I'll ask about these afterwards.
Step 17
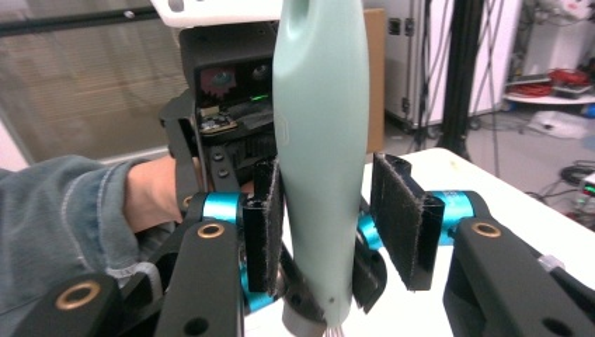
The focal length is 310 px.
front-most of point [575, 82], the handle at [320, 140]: The handle at [320, 140].
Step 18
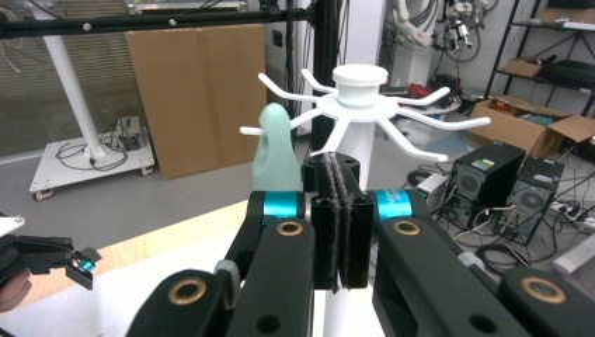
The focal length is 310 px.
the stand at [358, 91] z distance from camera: 0.14 meters.
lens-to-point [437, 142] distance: 2.39 meters.
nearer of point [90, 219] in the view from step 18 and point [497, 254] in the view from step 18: Point [497, 254] in the view from step 18.
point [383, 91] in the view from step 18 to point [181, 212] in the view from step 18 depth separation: 1.05 meters.
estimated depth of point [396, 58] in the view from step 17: 2.09 meters.
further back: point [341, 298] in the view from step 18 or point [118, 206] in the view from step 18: Point [118, 206] in the view from step 18.
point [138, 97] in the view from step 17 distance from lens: 2.36 meters.
